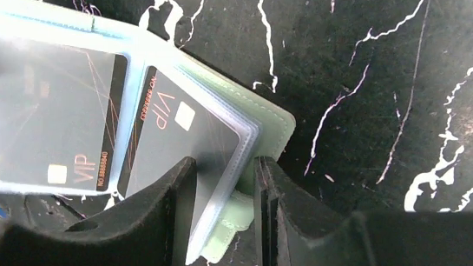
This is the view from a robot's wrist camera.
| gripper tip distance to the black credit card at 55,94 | 8.3 centimetres. |
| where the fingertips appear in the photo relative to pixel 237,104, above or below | Below. |
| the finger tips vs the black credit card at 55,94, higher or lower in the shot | Lower. |
